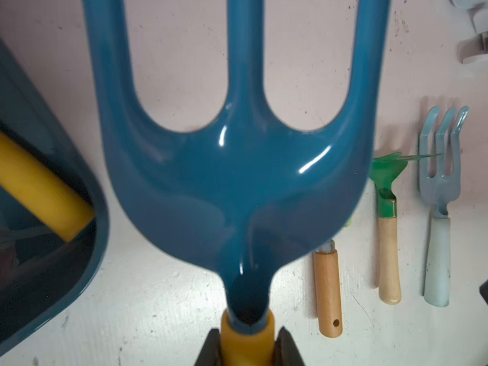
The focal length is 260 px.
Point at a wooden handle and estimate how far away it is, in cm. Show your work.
Location: (390, 292)
Edges: (389, 217), (390, 304)
Size in the image = √((390 - 389)² + (304 - 217)²) = 87 px
Physical size ≈ 8.8 cm
Distance = focal length · physical size / size in the image = 260 · 8.8 / 87 = 26.3 cm
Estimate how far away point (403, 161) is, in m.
0.28
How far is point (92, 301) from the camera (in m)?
0.20
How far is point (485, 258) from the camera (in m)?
0.37
